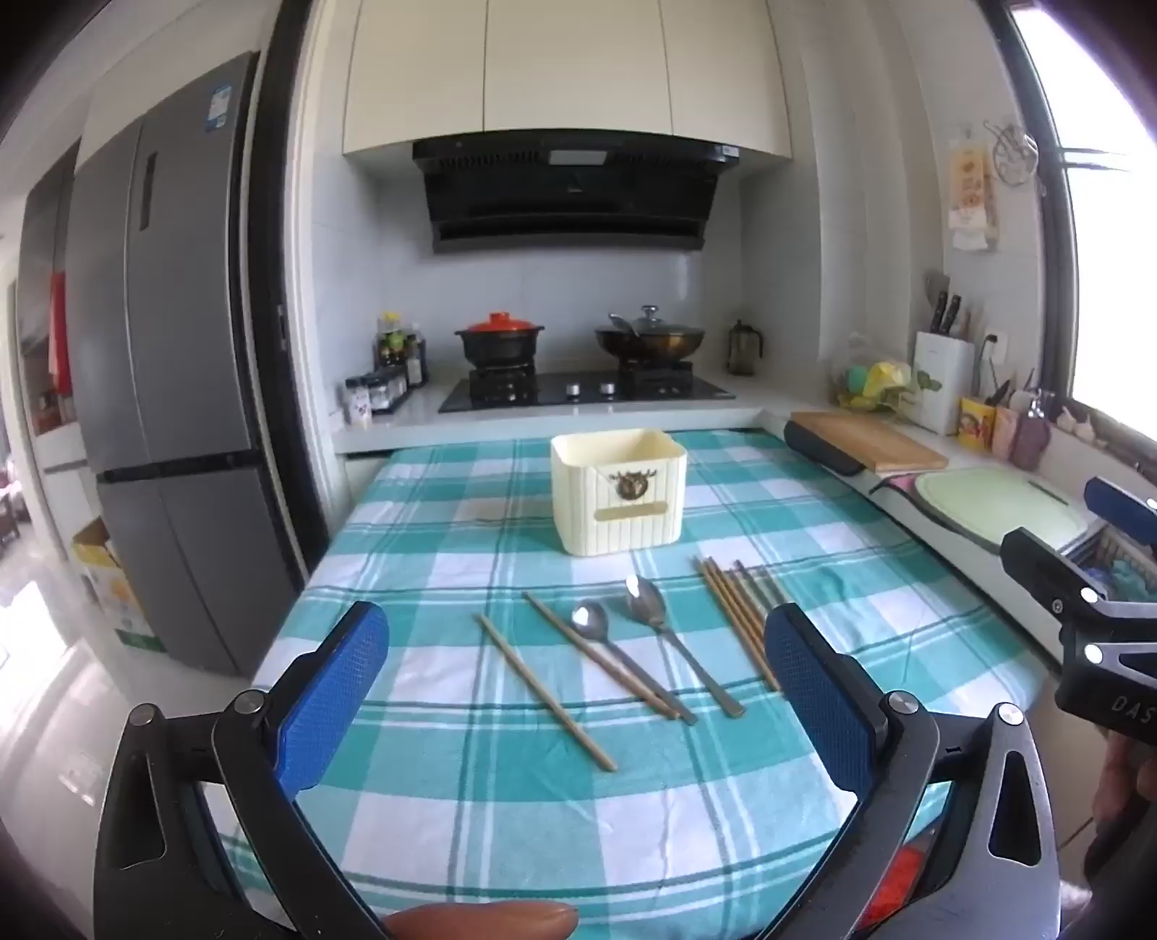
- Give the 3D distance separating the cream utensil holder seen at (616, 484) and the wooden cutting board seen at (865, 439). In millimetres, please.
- 554 millimetres
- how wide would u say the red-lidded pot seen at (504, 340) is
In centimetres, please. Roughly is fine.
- 20 centimetres
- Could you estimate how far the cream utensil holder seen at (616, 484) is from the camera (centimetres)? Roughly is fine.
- 53 centimetres
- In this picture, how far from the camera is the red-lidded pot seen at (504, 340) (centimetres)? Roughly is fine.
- 111 centimetres
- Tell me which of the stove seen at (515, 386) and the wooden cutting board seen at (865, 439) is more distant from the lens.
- The stove
